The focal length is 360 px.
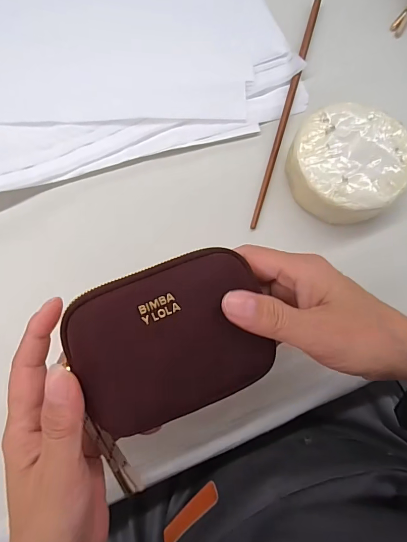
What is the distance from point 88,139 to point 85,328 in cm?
19.3

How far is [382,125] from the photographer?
29.0 cm

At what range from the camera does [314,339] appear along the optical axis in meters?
0.192

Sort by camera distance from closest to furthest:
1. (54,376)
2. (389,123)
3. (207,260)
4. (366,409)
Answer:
(54,376) → (207,260) → (389,123) → (366,409)

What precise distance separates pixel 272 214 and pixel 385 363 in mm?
159

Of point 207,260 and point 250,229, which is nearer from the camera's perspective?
point 207,260

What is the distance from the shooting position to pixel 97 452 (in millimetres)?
236

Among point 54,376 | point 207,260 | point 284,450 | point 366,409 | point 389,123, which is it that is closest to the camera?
point 54,376

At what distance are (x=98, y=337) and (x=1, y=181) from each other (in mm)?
187

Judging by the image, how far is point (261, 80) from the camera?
32.7cm

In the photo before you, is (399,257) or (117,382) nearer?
(117,382)

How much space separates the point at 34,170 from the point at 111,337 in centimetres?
19.0

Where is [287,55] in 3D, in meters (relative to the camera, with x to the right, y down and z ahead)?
(0.079, -0.204, 0.333)

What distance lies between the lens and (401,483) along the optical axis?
0.315m

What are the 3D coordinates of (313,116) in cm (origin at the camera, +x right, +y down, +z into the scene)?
(9.1, -12.8, 29.4)

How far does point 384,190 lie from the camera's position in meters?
0.281

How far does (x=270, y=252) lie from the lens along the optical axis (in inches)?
8.79

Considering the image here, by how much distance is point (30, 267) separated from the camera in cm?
32.7

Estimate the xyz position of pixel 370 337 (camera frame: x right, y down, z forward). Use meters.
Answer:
(0.089, 0.035, 0.193)

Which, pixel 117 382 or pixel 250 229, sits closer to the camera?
pixel 117 382

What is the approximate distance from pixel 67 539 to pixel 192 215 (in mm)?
239

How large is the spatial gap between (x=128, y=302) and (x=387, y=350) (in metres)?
0.142

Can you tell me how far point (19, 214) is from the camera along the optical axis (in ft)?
1.045
